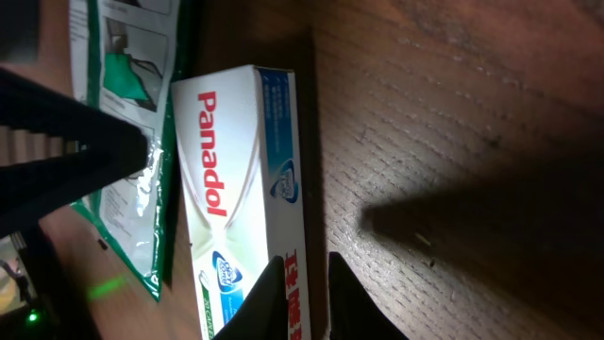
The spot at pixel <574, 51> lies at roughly 7 centimeters from the camera.
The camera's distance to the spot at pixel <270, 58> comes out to 12 centimeters.
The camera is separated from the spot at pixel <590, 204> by 7 centimeters.
